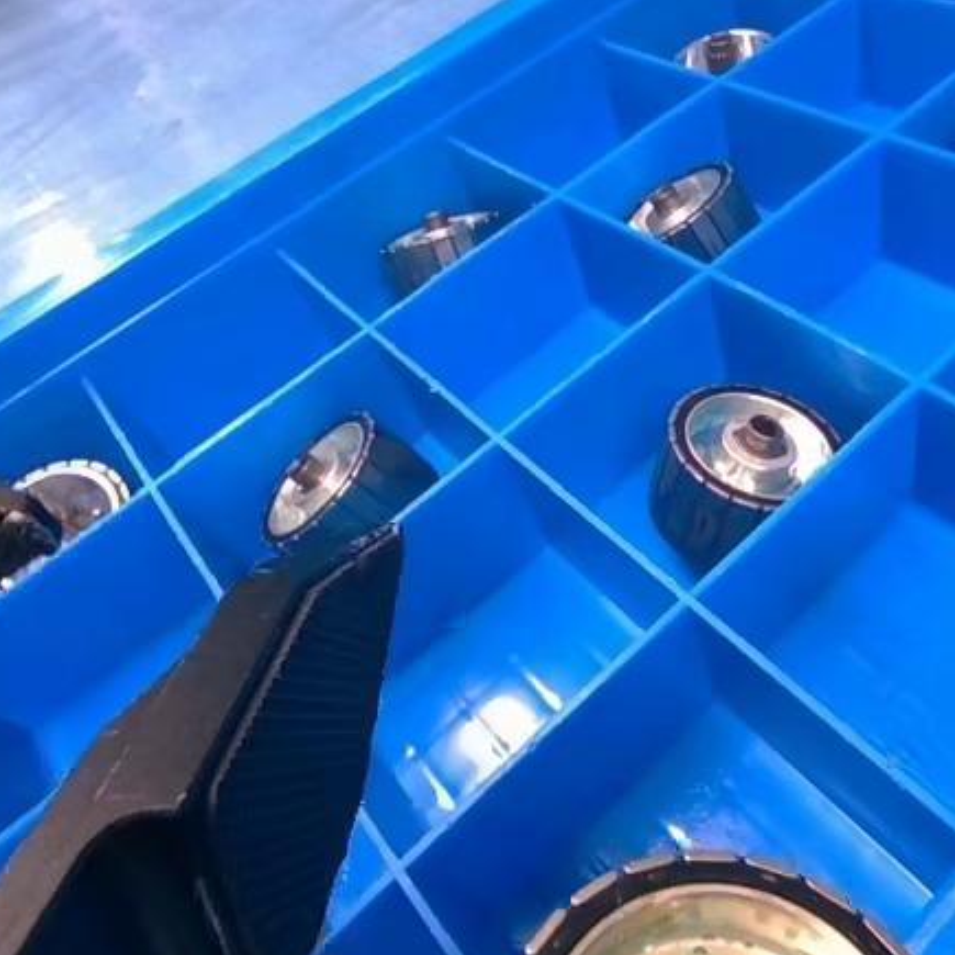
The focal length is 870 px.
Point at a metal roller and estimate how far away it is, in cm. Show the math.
Location: (745, 446)
Endpoints: (654, 522), (789, 400)
Apparent size = √((789 - 654)² + (522 - 400)²) = 182 px
Physical size ≈ 3.7 cm
Distance from the camera = focal length × physical size / apparent size = 870 × 3.7 / 182 = 17.7 cm
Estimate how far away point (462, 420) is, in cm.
17.9
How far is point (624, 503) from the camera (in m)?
0.191
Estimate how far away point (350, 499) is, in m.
0.177
